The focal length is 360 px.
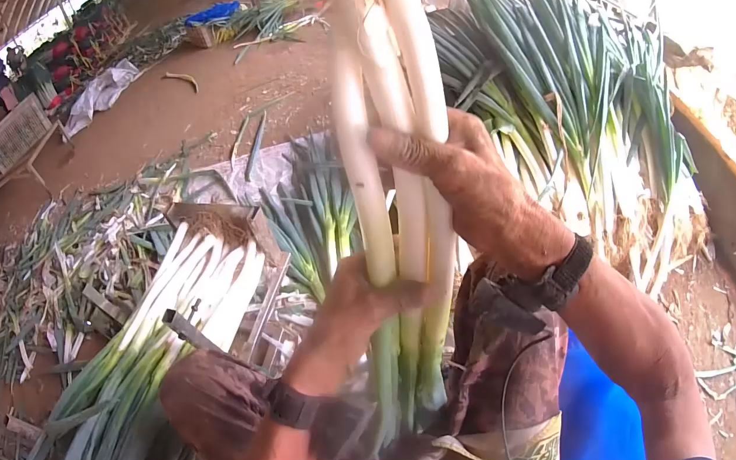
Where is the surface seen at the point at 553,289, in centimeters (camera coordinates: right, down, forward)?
(13.7, 4.2, 23.9)

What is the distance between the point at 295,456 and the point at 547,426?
0.327 metres

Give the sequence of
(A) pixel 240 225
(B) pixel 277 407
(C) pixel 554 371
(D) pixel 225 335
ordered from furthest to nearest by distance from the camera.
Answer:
1. (A) pixel 240 225
2. (D) pixel 225 335
3. (C) pixel 554 371
4. (B) pixel 277 407

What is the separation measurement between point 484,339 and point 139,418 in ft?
1.864

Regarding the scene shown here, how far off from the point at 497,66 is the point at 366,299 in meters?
0.947

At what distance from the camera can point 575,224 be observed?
0.830 meters

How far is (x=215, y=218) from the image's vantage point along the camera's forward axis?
84.1cm

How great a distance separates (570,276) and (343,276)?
0.652ft

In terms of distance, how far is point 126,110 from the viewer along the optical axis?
2197mm

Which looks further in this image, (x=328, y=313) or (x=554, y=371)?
(x=554, y=371)

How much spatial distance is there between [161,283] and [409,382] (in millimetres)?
647

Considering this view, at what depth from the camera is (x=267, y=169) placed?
1484mm

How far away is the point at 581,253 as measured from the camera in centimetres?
23.4

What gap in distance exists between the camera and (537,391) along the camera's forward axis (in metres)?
0.398

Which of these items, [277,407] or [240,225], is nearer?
[277,407]

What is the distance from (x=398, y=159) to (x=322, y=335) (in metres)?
0.164

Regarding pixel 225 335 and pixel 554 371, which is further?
pixel 225 335

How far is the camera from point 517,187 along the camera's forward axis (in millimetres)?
231

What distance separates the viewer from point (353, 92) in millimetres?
242

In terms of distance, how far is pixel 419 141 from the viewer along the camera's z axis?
0.239 meters

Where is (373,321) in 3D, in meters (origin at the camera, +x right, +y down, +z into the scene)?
(0.005, 0.079, 0.307)

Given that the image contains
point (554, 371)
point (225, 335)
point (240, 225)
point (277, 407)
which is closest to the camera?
point (277, 407)

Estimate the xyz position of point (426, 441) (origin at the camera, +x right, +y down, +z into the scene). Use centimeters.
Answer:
(8.8, 30.6, 45.6)
